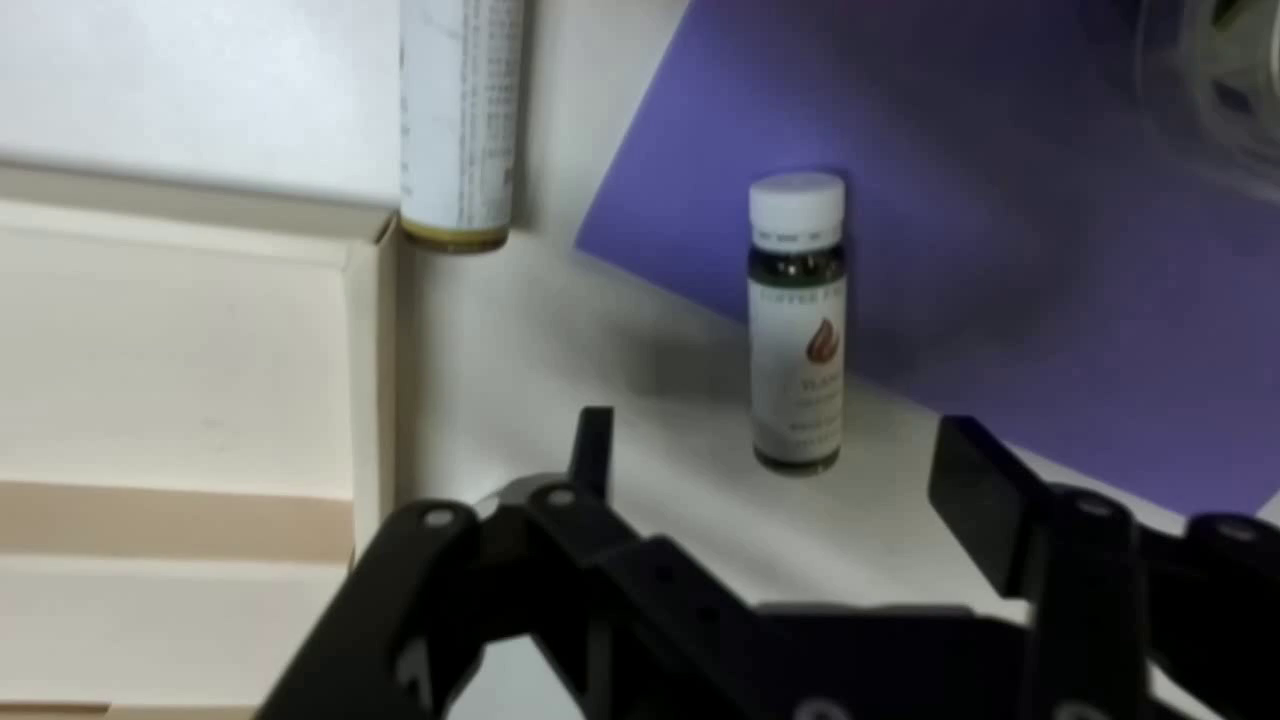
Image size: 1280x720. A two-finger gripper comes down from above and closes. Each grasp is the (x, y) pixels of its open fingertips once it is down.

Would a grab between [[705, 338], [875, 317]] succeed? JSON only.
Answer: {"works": true}

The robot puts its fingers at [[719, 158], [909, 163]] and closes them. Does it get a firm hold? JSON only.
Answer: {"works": false, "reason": "slips"}

